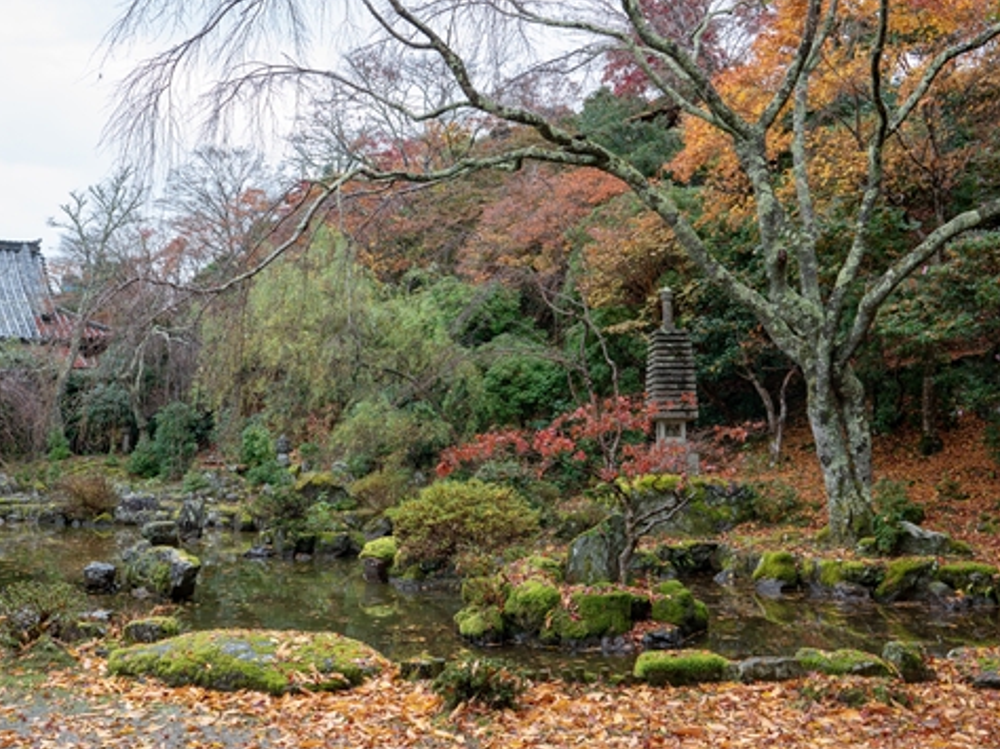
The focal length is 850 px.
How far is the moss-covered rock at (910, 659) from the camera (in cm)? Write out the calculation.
Edge pixels: (891, 640), (927, 681)
Real span: about 33.3 cm
Span in pixels = sqrt((927 - 891)^2 + (681 - 640)^2) = 55 px
Distance = focal length * real span / span in pixels = 850 * 33.3 / 55 = 514.6 cm
